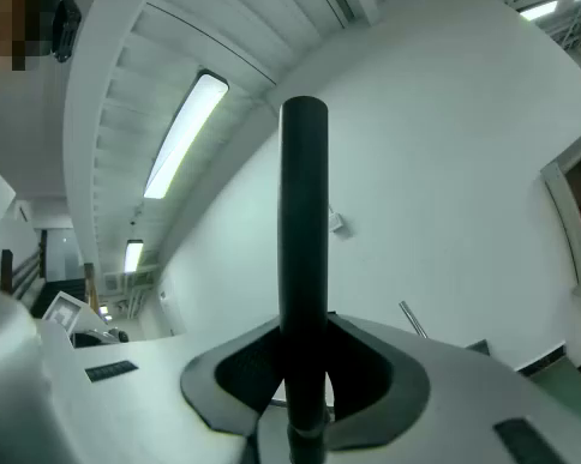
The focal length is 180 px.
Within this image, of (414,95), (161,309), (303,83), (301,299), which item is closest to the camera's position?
(301,299)

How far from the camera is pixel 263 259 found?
1.37 metres

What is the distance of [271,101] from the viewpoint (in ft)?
4.13

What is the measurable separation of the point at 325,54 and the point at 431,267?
5.089 ft

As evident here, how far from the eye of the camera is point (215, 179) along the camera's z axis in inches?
67.86

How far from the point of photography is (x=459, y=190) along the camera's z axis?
2.040 ft

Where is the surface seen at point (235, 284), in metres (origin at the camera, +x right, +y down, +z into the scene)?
(-0.493, 0.475, 1.596)

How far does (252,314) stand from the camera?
4.894ft

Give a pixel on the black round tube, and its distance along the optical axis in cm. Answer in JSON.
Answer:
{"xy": [304, 272], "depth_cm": 7.5}

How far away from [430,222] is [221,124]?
1.71 metres

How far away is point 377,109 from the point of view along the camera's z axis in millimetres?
812

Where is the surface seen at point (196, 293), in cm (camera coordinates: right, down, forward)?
(-116.8, 75.8, 210.0)

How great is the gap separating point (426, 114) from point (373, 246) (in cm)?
75.7

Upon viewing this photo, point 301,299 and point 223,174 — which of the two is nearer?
point 301,299

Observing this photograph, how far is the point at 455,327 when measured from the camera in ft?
2.11

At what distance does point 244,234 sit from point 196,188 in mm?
1003

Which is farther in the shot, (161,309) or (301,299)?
(161,309)

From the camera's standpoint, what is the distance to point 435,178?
68.5cm
